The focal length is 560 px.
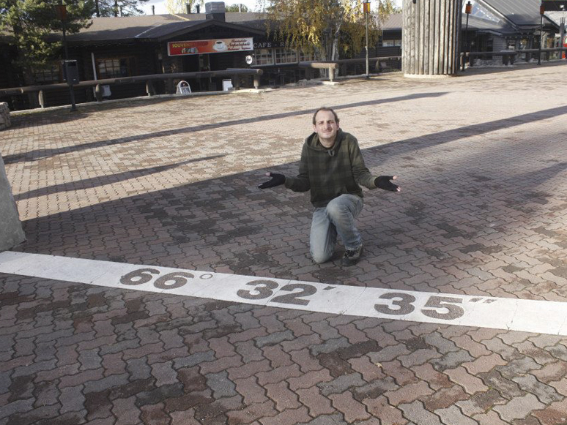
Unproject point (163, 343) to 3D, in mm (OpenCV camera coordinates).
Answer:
(-917, 1004, 4277)

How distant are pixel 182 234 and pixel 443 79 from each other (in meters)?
20.4

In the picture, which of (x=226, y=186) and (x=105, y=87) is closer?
(x=226, y=186)

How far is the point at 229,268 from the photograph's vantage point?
5.65m

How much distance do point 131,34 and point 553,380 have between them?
1013 inches

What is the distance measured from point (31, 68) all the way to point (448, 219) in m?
21.1

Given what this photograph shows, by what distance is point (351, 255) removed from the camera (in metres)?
5.59

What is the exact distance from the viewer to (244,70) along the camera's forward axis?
2413 cm

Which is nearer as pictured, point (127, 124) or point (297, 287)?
point (297, 287)

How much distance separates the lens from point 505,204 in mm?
7207

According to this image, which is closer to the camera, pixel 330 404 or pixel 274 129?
pixel 330 404

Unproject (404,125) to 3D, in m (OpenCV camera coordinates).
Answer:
(2.96, -2.13, 13.62)

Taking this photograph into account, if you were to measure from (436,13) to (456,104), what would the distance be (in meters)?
8.96

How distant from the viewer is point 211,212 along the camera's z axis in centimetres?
752

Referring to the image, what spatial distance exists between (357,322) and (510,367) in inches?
46.8

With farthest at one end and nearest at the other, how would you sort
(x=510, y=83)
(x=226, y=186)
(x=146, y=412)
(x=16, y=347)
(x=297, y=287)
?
(x=510, y=83) > (x=226, y=186) > (x=297, y=287) > (x=16, y=347) > (x=146, y=412)

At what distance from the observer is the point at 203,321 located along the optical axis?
460 centimetres

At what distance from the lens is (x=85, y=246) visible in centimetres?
649

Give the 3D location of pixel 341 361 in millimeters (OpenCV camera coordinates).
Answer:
(408, 1048, 3918)

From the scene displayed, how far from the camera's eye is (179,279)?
5.45m

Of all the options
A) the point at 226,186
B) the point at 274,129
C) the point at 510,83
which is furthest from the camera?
the point at 510,83

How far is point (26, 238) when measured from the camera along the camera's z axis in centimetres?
684

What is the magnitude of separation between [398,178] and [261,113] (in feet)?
29.8
